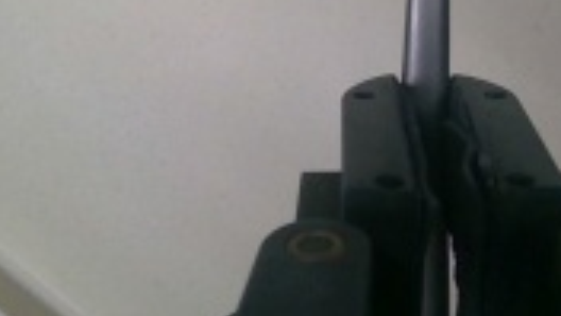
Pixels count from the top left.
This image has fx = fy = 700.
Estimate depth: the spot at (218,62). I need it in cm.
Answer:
It's roughly 19.4 cm from the lens.
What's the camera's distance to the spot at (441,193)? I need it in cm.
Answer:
I'd estimate 9.4 cm.
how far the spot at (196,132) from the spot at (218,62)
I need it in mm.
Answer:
About 21 mm.
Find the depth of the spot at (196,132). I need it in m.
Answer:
I'd estimate 0.201 m.
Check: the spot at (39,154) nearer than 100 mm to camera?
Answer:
No.
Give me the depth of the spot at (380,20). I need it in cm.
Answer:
It's about 17.3 cm away.
